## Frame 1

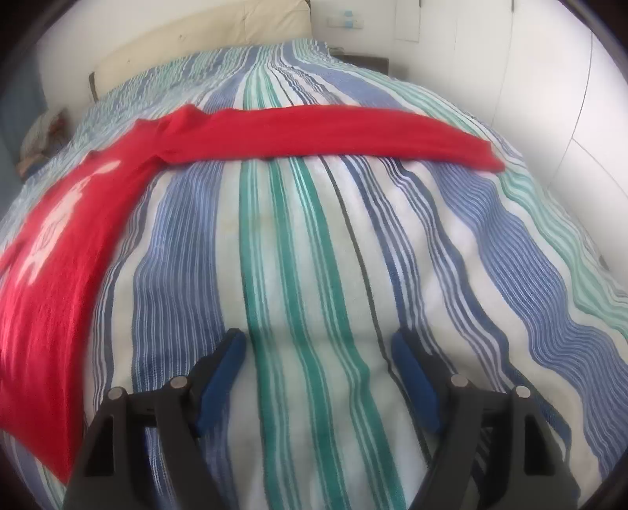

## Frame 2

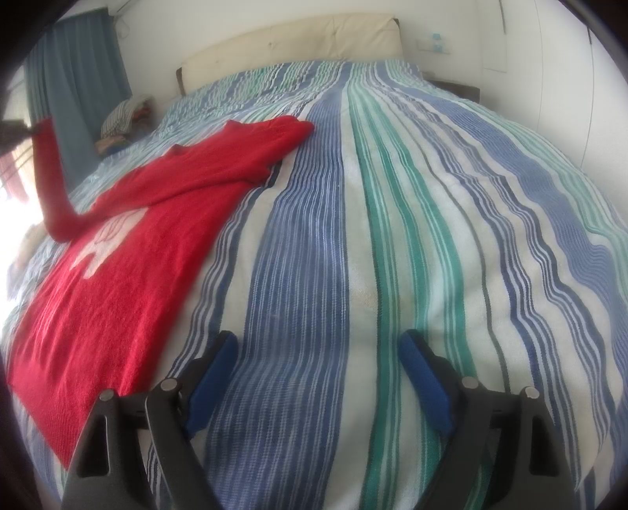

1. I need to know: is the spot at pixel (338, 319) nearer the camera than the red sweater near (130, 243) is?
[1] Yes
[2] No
[1]
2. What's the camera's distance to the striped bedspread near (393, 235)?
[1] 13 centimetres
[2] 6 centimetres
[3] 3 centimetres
[1]
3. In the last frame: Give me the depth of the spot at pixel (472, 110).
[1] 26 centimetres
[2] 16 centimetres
[1]
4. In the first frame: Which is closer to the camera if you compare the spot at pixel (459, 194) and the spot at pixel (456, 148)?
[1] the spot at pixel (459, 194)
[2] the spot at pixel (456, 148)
[1]
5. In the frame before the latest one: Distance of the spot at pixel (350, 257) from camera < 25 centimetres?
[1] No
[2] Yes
[2]
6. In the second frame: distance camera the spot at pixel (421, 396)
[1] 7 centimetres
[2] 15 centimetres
[1]
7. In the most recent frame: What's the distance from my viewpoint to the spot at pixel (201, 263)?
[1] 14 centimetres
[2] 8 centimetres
[1]
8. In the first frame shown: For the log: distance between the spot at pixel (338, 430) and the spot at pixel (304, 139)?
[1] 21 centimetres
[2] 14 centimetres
[1]
